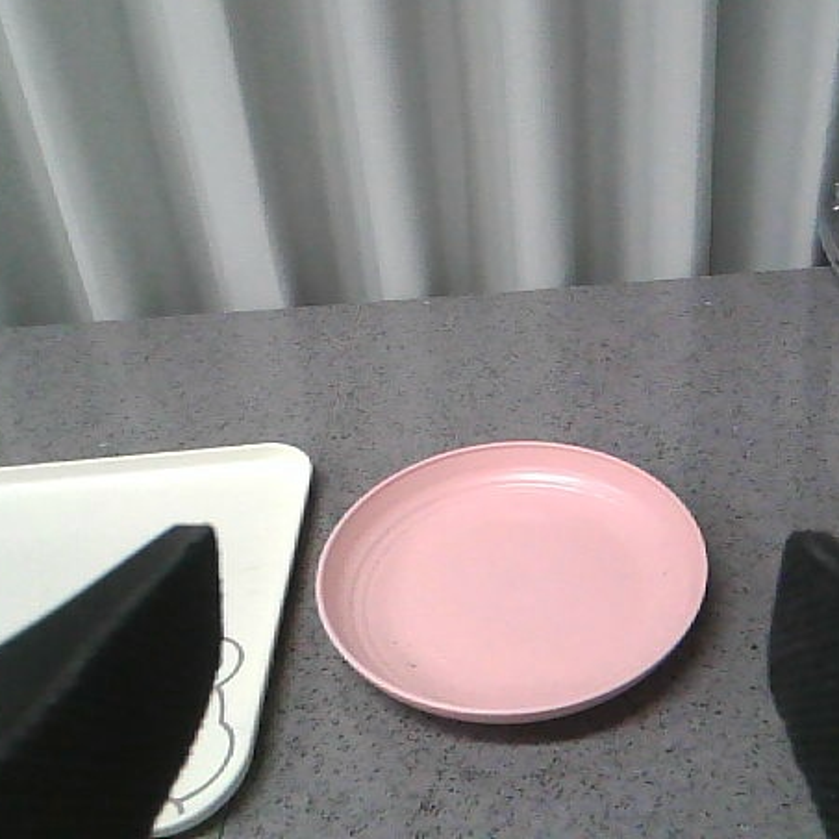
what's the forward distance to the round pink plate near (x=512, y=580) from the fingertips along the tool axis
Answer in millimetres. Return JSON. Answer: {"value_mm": 308}
